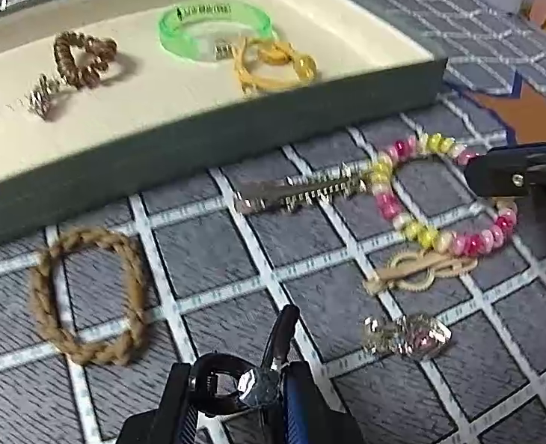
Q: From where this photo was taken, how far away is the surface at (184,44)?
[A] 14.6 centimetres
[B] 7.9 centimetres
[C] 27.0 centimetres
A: [C]
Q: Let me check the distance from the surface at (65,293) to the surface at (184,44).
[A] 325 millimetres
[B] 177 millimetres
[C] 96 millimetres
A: [B]
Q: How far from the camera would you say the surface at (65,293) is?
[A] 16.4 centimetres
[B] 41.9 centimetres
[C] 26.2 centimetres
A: [A]
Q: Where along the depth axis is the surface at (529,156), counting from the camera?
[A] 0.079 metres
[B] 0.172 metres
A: [B]
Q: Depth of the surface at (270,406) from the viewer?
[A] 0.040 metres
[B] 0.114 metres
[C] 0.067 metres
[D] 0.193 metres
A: [B]
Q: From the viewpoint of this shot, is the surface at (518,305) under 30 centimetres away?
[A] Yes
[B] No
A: [A]
